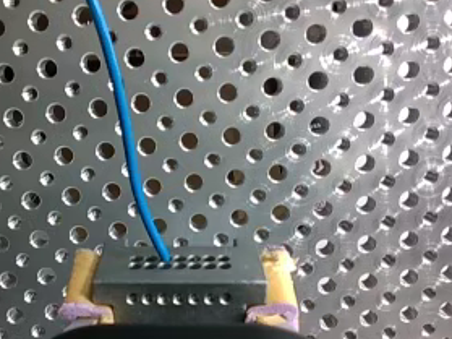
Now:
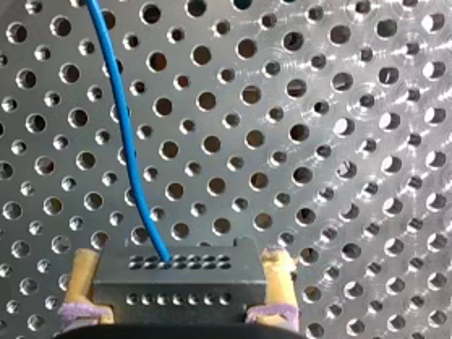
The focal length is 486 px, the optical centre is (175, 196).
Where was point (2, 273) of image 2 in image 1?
[20, 262]
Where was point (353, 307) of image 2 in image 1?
[367, 298]
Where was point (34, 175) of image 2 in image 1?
[54, 165]
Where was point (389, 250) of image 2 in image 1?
[404, 242]
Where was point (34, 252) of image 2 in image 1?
[52, 242]
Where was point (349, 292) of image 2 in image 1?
[363, 284]
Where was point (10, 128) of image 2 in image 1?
[29, 118]
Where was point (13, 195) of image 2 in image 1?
[32, 185]
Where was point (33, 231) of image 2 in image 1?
[51, 221]
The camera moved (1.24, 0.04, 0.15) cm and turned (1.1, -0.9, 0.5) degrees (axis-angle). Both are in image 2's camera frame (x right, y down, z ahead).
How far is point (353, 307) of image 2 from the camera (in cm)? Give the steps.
Same point in image 1: (367, 298)
Lens distortion: small
Corrected for the turn = (367, 298) rotated by (-1.1, 0.9, -0.5) degrees = (378, 307)
Shift in x = 378 - 353 = 25 px
Pixels from centre = 378 - 175 = 203 px
Depth = (focal length * move right - pixels from centre * move ahead) / shift = (486 * 1.24 - 203 * 0.15) / 25 = (602.64 - 30.45) / 25 = 572.19 / 25 = 22.9 cm
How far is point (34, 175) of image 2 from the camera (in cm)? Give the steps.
Same point in image 1: (54, 165)
Lens distortion: small
Corrected for the turn = (54, 165) rotated by (-1.1, 0.9, -0.5) degrees = (62, 175)
Shift in x = 62 - 34 = 28 px
Pixels from centre = 62 - 175 = -113 px
Depth = (focal length * move right - pixels from centre * move ahead) / shift = (486 * 1.24 - (-113) * 0.15) / 28 = (602.64 - (-16.95)) / 28 = 619.59 / 28 = 22.1 cm
